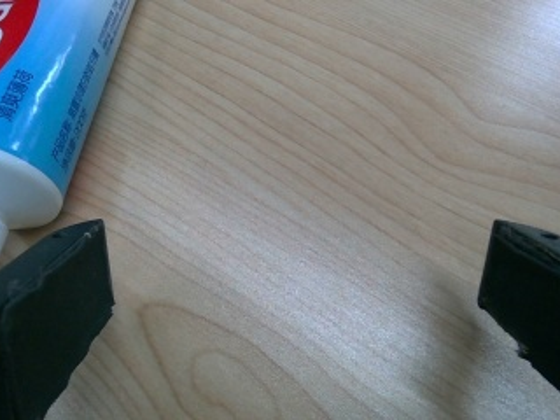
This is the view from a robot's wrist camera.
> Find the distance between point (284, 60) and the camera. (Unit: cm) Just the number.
15.1
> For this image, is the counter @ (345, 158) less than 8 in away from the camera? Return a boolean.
True
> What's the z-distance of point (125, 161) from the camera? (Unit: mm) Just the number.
126
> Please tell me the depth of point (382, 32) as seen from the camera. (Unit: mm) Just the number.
160
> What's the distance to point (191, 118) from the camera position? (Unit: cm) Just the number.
13.6
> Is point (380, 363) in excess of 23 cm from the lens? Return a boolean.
False
